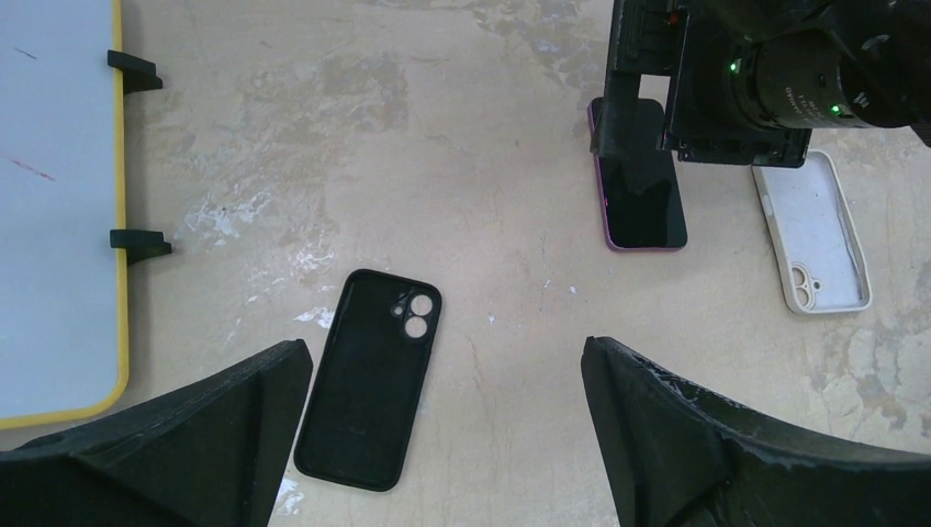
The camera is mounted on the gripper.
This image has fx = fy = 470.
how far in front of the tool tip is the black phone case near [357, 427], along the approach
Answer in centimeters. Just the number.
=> 6.1
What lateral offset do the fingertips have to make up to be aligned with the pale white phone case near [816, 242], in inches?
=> 12.4 right
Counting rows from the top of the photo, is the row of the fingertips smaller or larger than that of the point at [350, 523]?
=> smaller
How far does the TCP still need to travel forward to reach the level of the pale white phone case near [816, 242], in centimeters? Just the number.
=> 21.6
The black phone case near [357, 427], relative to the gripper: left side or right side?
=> left
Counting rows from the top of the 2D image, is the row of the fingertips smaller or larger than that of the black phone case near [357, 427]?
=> smaller
